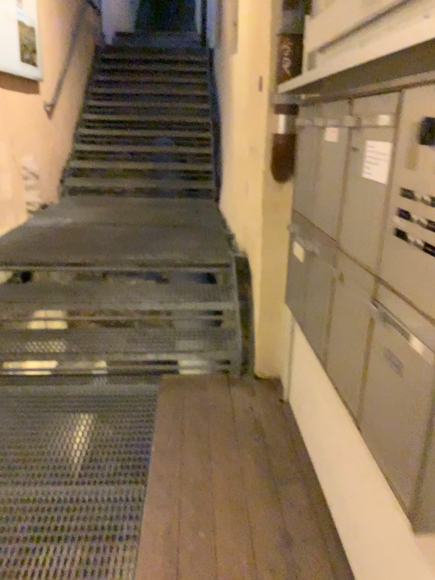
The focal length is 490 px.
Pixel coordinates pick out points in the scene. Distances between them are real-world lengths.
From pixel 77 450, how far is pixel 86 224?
2255 mm

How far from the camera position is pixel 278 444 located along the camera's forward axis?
207 cm

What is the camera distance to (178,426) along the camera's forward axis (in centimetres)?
218

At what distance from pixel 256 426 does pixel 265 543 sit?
652mm

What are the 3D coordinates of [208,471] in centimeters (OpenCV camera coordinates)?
(-3, 73, 190)

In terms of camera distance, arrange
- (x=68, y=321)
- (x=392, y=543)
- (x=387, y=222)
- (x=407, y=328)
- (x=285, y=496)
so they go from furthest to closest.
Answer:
(x=68, y=321) → (x=285, y=496) → (x=392, y=543) → (x=387, y=222) → (x=407, y=328)

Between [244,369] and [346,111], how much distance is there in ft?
5.37

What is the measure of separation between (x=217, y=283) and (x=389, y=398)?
203 centimetres

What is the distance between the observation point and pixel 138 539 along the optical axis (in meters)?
1.59

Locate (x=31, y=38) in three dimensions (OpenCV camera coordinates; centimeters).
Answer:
(-154, -205, 405)

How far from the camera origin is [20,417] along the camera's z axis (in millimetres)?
2223

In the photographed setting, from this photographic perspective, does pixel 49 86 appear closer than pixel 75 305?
No

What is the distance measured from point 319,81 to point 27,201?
325cm

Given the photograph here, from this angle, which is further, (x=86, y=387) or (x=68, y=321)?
(x=68, y=321)

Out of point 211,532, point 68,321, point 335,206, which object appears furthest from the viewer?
point 68,321

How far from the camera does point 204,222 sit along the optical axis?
416 cm

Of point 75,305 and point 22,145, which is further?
point 22,145

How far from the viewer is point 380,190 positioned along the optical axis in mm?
1055

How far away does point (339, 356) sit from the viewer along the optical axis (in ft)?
4.45

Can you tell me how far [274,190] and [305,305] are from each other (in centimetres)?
69

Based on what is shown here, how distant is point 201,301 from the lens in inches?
112

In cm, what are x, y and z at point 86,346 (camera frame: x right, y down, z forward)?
(-70, 34, 260)

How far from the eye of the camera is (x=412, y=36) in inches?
35.1
